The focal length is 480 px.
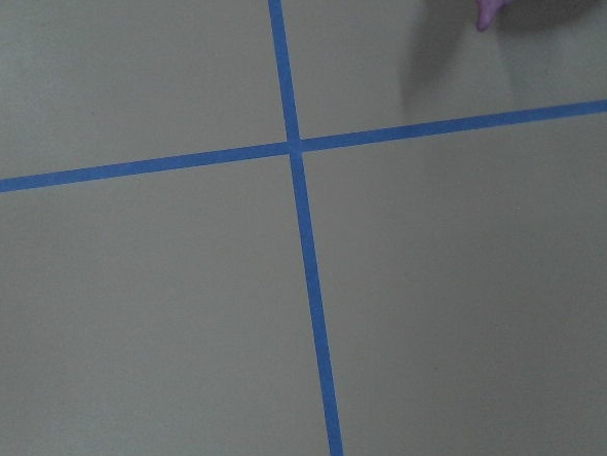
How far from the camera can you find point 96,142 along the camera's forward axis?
0.356 metres

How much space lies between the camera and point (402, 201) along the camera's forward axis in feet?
1.192

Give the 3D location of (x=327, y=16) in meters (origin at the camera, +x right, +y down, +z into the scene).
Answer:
(0.018, -0.163, 0.367)

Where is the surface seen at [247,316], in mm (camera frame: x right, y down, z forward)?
(-42, 66, 355)

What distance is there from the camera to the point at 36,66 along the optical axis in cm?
35.7

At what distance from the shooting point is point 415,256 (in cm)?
36.2

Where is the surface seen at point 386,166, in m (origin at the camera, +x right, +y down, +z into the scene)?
(0.063, -0.047, 0.364)

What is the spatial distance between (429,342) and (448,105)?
182 millimetres

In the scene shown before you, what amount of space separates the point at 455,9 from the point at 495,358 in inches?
10.65

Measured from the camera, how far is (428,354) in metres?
0.360

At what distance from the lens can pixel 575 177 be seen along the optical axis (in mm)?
369

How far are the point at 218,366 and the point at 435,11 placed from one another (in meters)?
0.318

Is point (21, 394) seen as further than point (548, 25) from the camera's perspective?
No

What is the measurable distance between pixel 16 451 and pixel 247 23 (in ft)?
1.183

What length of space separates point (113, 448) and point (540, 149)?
39.1 centimetres

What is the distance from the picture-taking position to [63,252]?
0.351 meters

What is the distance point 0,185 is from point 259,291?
20.8 cm

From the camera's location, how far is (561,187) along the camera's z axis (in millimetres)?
368

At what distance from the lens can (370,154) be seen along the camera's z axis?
364 millimetres
